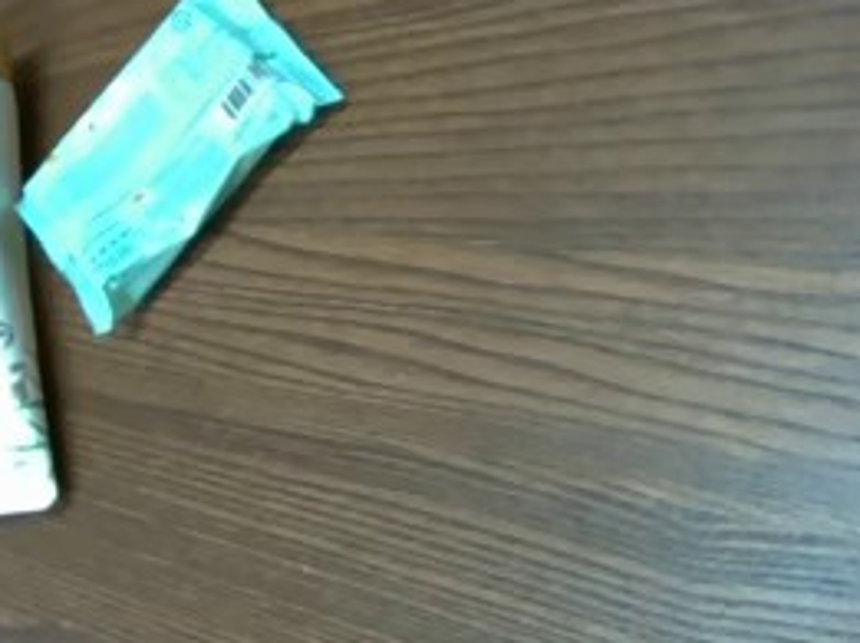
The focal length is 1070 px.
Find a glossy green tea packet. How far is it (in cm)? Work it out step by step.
Pixel: (222, 84)
Endpoints: (53, 259), (281, 31)
Span in pixels = sqrt((281 - 53)^2 + (259 - 31)^2) = 322 px
Physical span: about 12.4 cm
Depth = focal length * physical span / span in pixels = 1070 * 12.4 / 322 = 41.2 cm
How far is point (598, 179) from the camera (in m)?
0.34
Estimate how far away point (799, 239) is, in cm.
30.5
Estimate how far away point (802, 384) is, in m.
0.30
